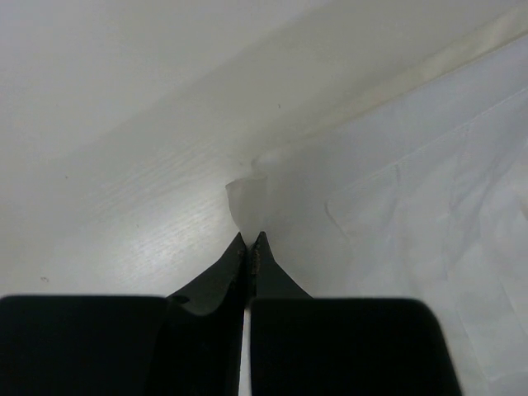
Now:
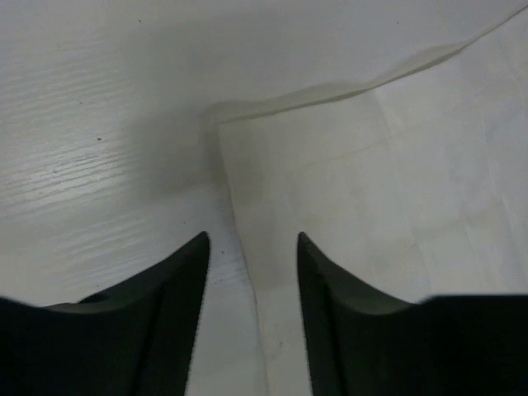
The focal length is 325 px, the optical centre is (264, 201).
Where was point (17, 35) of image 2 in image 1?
[5, 129]
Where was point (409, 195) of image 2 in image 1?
[267, 156]
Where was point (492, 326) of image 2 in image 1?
on the gripper
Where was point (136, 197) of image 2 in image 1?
[78, 199]
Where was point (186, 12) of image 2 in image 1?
[81, 90]
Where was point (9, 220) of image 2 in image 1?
[17, 226]
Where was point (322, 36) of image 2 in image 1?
[163, 74]
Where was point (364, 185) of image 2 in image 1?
[226, 157]
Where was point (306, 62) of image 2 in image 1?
[157, 92]
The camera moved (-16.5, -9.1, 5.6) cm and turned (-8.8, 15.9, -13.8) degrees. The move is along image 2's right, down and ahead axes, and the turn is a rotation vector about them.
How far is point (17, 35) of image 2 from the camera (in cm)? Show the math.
Match in image 1: (5, 129)
Lens distortion: small
Without the rotation = (5, 129) rotated by (8.8, -15.9, 13.8) degrees = (-175, -63)
Disparity in x = -175 - 17 = -192 px
Pixels from centre = -175 - 264 = -439 px
Depth = (focal length * move right - pixels from centre * move ahead) / disparity = (325 * (-16.5) - (-439) * 5.6) / (-192) = (-5362.5 - (-2458.4)) / (-192) = -2904.1 / (-192) = 15.1 cm
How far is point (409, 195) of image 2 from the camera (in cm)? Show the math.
Match in image 1: (267, 156)
Lens distortion: small
Without the rotation = (267, 156) rotated by (8.8, -15.9, 13.8) degrees = (192, 92)
Disparity in x = 192 - 409 = -217 px
Pixels from centre = 192 - 264 = -72 px
Depth = (focal length * move right - pixels from centre * move ahead) / disparity = (325 * (-16.5) - (-72) * 5.6) / (-217) = (-5362.5 - (-403.2)) / (-217) = -4959.3 / (-217) = 22.9 cm
